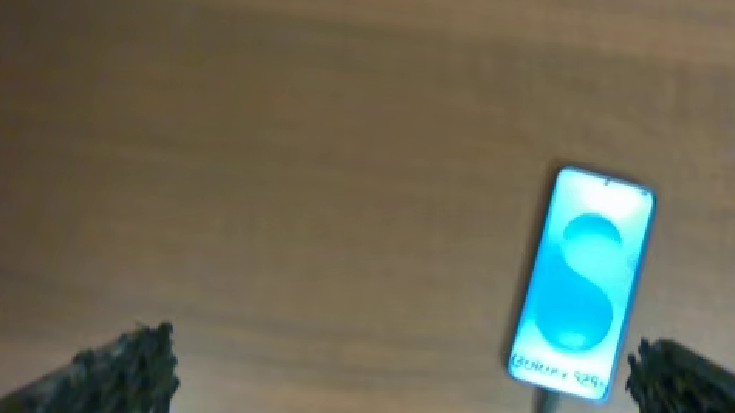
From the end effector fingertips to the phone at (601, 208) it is 29.6 cm.
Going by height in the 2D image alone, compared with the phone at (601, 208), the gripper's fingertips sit lower.
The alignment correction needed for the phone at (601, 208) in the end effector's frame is 13.3 cm to the right and 10.0 cm down.
